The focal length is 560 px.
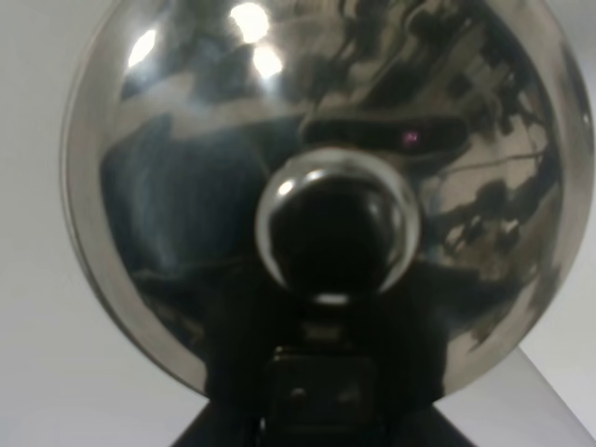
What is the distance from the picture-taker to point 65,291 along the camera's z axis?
0.31m

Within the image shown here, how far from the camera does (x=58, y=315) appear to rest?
0.32 meters

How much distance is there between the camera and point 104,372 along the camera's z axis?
0.32 m

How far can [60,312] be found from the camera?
12.40 inches
